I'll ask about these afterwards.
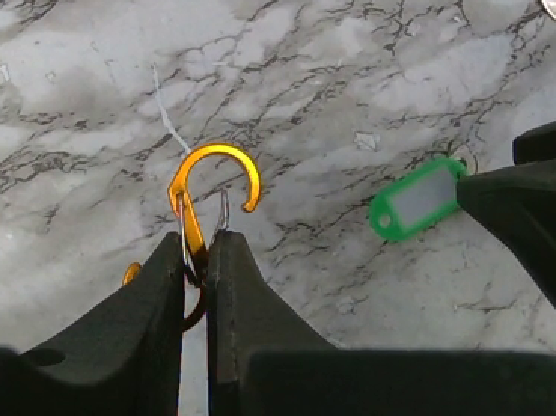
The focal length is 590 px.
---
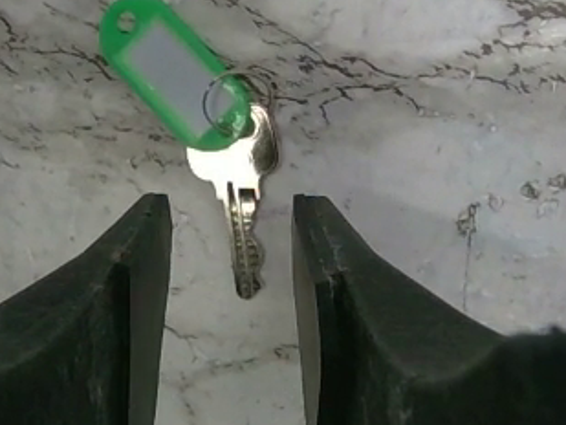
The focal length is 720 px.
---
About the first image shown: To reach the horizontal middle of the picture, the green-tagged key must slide left.
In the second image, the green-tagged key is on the left.
